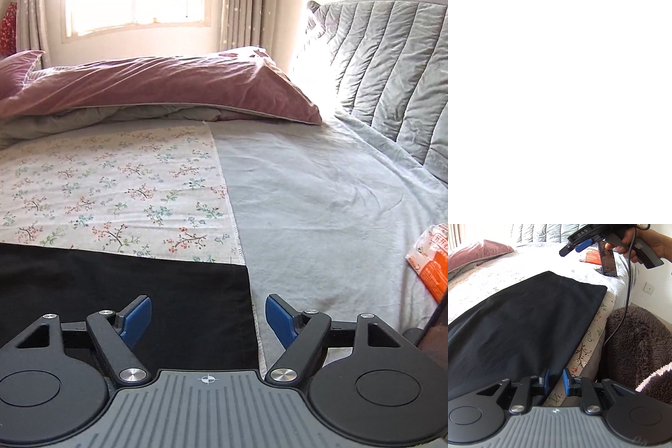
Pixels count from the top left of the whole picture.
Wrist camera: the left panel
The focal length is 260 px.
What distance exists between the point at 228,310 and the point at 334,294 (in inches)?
5.59

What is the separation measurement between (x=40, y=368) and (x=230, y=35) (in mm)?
2595

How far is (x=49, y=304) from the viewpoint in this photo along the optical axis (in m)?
0.241

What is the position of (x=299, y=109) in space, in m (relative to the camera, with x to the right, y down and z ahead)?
(0.266, -0.396, 0.799)

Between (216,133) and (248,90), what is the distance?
223mm

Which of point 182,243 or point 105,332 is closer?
point 105,332

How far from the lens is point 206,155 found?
559 millimetres

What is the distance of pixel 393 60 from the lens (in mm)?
604

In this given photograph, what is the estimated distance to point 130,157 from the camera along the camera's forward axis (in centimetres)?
54.0

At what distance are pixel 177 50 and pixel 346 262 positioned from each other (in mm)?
2512

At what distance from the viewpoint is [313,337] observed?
0.073 m

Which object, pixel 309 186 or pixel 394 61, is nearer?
pixel 309 186

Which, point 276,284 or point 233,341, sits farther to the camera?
point 276,284

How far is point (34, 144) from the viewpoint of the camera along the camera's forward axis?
24.56 inches

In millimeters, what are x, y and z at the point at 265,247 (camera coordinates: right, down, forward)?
(58, 32, 357)

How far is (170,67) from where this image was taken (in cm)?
70.6

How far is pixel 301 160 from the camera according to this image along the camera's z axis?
0.581 m
